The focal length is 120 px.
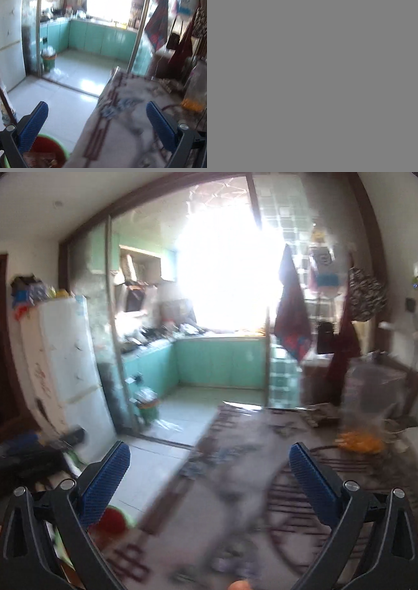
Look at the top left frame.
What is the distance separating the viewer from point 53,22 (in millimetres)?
1846

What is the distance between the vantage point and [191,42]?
870 millimetres

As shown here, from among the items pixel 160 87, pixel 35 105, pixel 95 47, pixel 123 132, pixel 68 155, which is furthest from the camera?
pixel 95 47

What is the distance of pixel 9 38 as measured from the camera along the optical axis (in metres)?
1.037

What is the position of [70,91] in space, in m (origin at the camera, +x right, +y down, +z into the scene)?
(-0.453, 0.105, 1.638)

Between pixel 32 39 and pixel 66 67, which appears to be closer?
pixel 32 39

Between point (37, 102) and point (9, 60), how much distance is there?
26.04 inches

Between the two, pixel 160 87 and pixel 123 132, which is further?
pixel 160 87

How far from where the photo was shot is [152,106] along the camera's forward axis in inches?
4.22

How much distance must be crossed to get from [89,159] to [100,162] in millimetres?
33

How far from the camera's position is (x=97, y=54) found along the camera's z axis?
280.4 centimetres

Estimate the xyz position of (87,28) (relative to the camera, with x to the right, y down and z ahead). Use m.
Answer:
(-0.354, -1.232, 2.499)

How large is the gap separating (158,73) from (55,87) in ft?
4.427

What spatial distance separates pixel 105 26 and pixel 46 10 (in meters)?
1.415

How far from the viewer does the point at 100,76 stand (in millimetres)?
2076

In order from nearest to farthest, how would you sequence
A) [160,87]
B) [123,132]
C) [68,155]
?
[68,155], [123,132], [160,87]

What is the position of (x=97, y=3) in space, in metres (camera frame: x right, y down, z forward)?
(-0.132, -2.011, 2.573)

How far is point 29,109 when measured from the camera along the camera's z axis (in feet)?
3.965

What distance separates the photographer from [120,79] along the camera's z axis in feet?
2.263

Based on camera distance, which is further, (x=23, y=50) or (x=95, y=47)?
(x=95, y=47)

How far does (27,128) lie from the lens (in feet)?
0.241

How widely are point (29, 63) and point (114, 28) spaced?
1816mm

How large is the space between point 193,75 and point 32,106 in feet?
5.083
